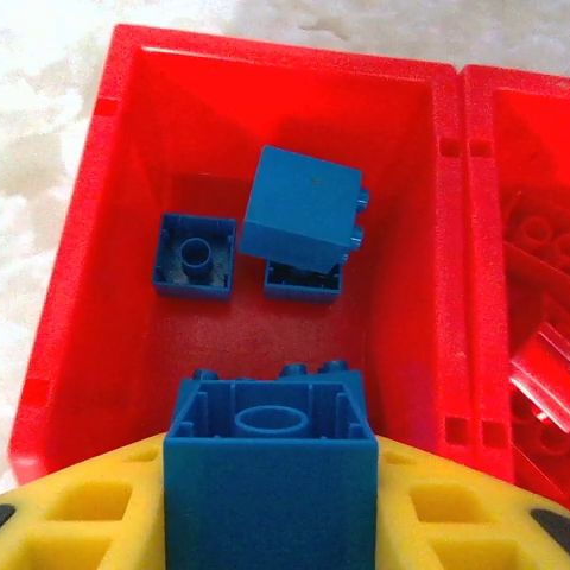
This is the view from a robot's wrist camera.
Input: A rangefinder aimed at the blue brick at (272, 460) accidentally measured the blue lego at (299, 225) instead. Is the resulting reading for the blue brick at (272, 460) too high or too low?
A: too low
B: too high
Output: B: too high
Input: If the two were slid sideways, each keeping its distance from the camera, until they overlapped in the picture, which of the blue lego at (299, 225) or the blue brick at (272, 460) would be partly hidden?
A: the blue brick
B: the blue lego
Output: B: the blue lego
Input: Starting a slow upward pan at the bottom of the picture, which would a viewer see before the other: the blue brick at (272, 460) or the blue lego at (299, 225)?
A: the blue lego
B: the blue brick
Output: B: the blue brick
